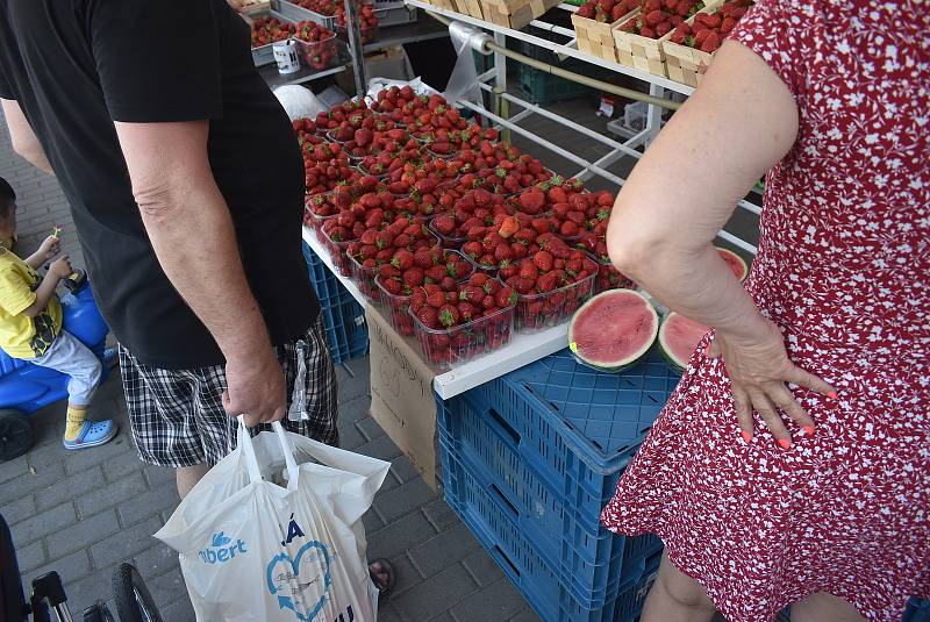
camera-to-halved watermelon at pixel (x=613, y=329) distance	2.09m
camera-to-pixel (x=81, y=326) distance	2.96m
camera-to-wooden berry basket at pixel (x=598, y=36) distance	2.51m
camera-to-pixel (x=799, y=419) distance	1.47m
